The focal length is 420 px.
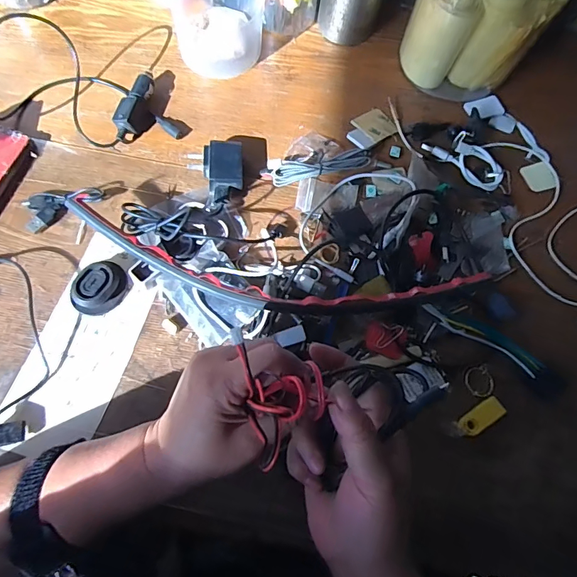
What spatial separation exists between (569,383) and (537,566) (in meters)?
0.15

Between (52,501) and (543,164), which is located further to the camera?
(543,164)

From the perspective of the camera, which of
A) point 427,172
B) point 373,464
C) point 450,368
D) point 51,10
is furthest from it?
point 51,10

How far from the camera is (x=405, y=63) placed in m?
0.47

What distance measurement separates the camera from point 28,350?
0.35 m

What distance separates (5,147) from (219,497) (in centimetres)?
38.2

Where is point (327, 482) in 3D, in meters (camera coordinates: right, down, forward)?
(0.024, 0.121, 0.271)

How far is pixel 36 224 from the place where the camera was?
15.22 inches

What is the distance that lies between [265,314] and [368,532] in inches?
7.32

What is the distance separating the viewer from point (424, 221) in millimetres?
414

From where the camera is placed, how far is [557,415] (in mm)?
373

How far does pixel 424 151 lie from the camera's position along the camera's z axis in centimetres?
44.3

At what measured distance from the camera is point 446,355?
381 mm

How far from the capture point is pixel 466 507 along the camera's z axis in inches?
13.29

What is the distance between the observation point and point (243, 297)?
36.0 cm

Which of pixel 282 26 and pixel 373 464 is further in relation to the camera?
pixel 282 26

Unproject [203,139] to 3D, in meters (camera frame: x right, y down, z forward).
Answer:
(-0.090, -0.158, 0.440)

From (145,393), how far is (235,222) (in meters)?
0.17

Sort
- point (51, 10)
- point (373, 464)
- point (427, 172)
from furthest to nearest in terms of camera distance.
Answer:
point (51, 10)
point (427, 172)
point (373, 464)

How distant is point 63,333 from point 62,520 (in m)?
0.16

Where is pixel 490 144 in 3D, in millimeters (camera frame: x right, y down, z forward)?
(210, -152, 454)

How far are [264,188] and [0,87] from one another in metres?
0.30

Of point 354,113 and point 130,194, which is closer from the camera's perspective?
point 130,194
